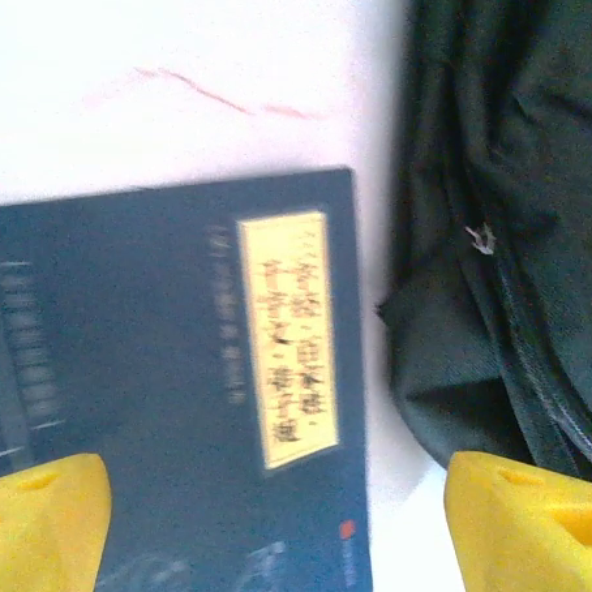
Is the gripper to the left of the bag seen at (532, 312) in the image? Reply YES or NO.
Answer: YES
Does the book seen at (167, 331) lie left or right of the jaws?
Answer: left
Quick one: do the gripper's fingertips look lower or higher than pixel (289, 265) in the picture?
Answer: lower
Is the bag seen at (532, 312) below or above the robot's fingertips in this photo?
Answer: above
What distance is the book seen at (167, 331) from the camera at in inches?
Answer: 6.2 inches
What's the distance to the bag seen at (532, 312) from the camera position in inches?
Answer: 7.6 inches
